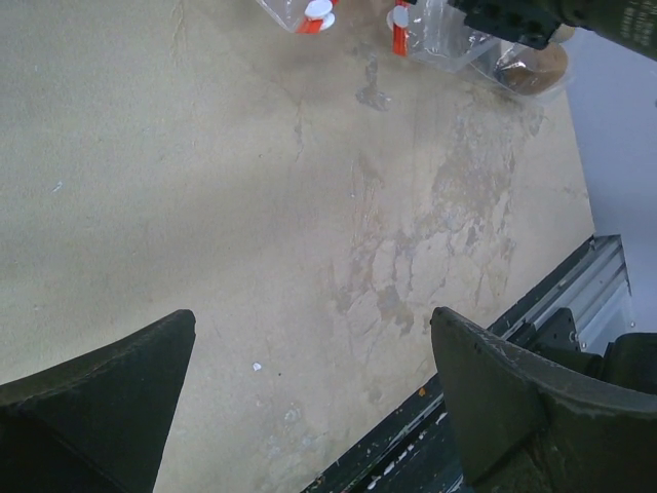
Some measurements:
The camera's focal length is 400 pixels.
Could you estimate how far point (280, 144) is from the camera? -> 27.7 cm
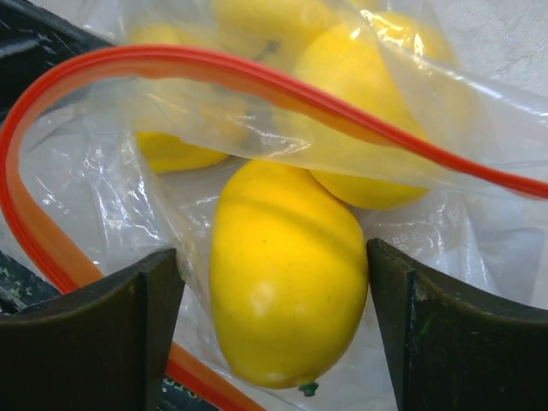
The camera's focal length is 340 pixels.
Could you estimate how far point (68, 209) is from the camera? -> 24.6 cm
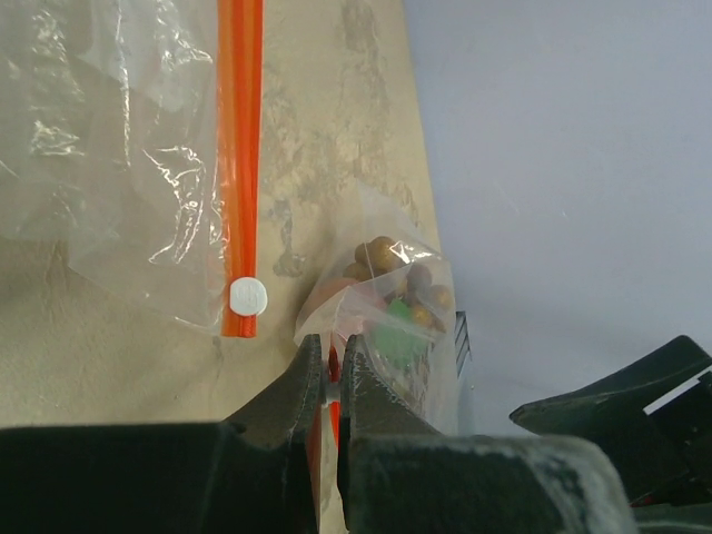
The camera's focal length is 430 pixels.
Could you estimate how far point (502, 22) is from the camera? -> 52.6 cm
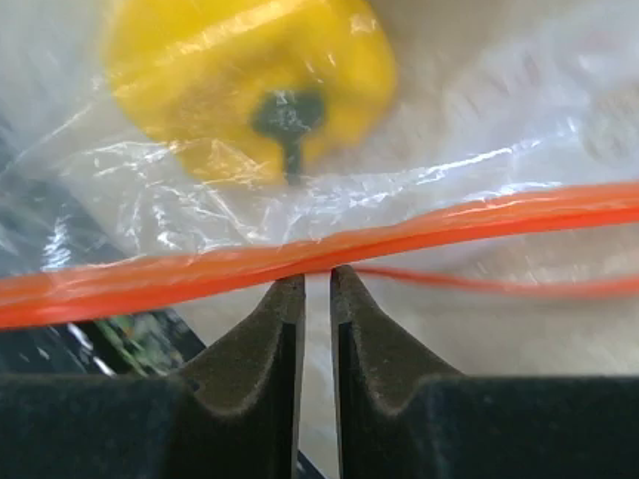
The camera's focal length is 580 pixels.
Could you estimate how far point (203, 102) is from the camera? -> 14.9 cm
